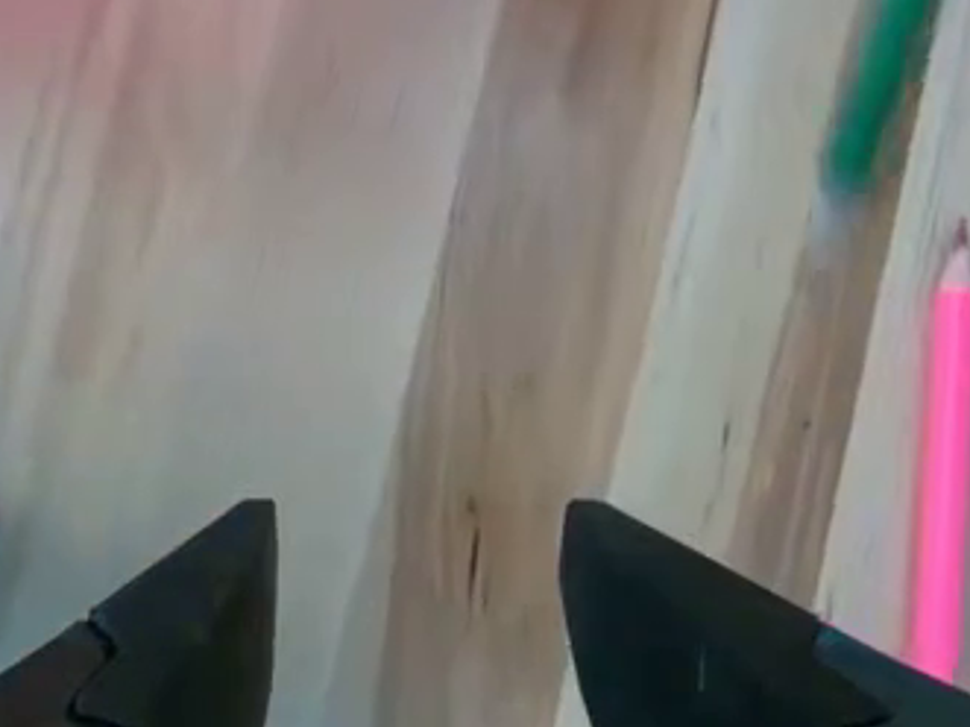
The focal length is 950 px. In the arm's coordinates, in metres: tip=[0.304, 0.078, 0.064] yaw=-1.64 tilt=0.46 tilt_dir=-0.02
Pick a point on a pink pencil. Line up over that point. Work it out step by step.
Pink pencil: at (945, 493)
Where the gripper would land: (412, 522)
Error right in the image ≈ 0.107 m
Error up in the image ≈ 0.005 m
Image right, in the arm's axes = (cos(yaw), sin(yaw)) = (cos(-1.64), sin(-1.64)) = (-0.069, -0.998)
Image up, in the arm's axes = (-sin(yaw), cos(yaw)) = (0.998, -0.069)
Move = error right · image right + error up · image up = 0.107 · (-0.069, -0.998) + 0.005 · (0.998, -0.069) = (-0.002, -0.107) m
New position = tip + move = (0.304, 0.078) + (-0.002, -0.107) = (0.302, -0.029) m
Distance to move = √((-0.002)² + (-0.107)²) = 0.107 m
Lined up before the move (within 0.02 m)? 0.107 ≥ 0.02, so no
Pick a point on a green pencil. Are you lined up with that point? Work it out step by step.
Green pencil: at (892, 48)
Where the gripper would land: (412, 522)
Error right in the image ≈ 0.101 m
Error up in the image ≈ 0.097 m
Image right, in the arm's axes = (cos(yaw), sin(yaw)) = (cos(-1.64), sin(-1.64)) = (-0.069, -0.998)
Image up, in the arm's axes = (-sin(yaw), cos(yaw)) = (0.998, -0.069)
Move = error right · image right + error up · image up = 0.101 · (-0.069, -0.998) + 0.097 · (0.998, -0.069) = (0.090, -0.107) m
New position = tip + move = (0.304, 0.078) + (0.090, -0.107) = (0.394, -0.029) m
Distance to move = √(0.090² + (-0.107)²) = 0.140 m
Lined up (within 0.02 m)? 0.140 ≥ 0.02, so no
